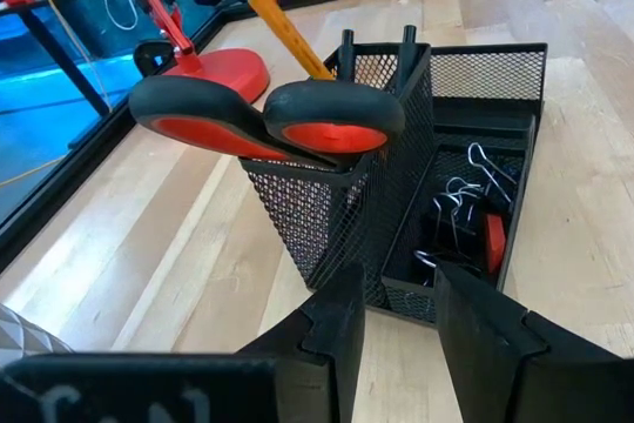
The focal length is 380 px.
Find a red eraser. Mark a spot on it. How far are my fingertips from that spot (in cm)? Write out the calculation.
Where the fingertips would meet: at (398, 282), depth ≈ 11.0 cm
Red eraser: at (494, 242), depth ≈ 19.6 cm
Ahead = object depth - fingertip depth = 19.6 - 11.0 = 8.6 cm
Right of the fingertips ≈ 5.8 cm
Down from the fingertips ≈ -0.5 cm
Straight-line distance = sqrt(ahead^2 + right^2 + down^2) = sqrt(8.6^2 + 5.8^2 + (-0.5)^2) = 10.4 cm
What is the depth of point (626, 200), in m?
0.218
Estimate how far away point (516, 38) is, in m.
0.388
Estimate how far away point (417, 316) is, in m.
0.187
